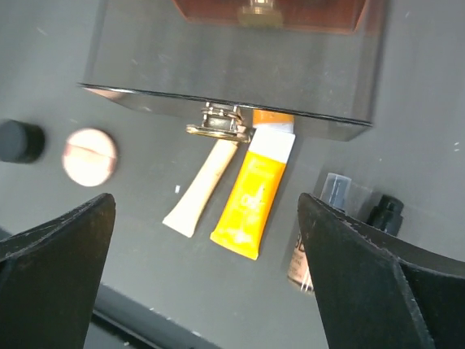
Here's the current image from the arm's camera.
If a tool must reach the beige tube seen at x=206, y=186 from the side facing the bottle seen at x=298, y=269, is that left or right, from the camera's view? -> Right.
Which direction in the camera image, right or left, would you advise sending the gripper so it ends up farther from the bottle seen at x=298, y=269? -> Left.
If this image loads line by line from the top down, which of the bottle seen at x=298, y=269 or the beige tube seen at x=206, y=186 appears on screen first? -> The beige tube.
